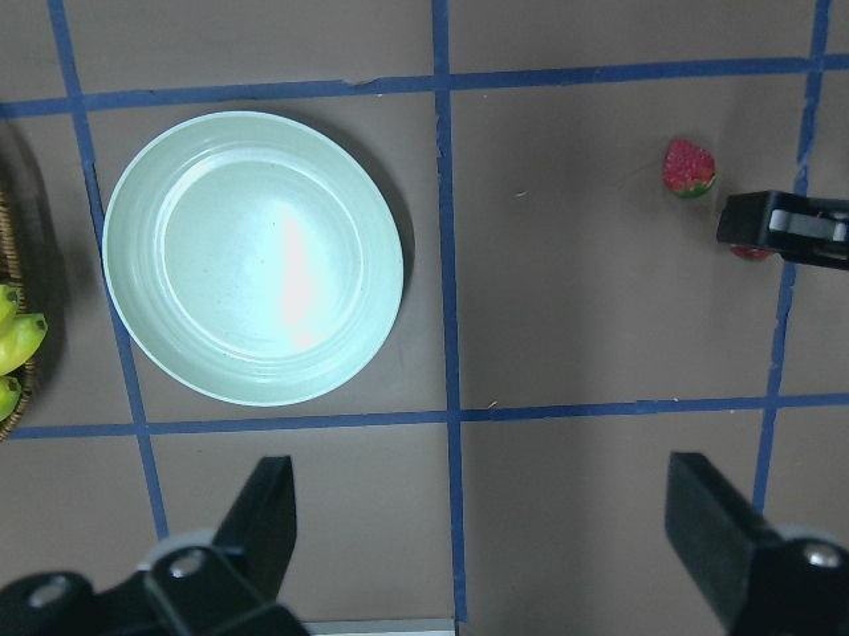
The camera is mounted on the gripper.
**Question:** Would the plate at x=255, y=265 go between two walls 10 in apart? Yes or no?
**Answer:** Yes.

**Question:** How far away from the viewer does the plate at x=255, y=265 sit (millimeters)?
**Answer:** 430 mm.

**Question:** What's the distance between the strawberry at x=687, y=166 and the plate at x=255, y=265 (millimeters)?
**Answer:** 293 mm.

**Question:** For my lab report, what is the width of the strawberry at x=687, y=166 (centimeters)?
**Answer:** 3.3 cm.

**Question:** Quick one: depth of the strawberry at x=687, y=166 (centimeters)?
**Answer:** 39.0 cm.

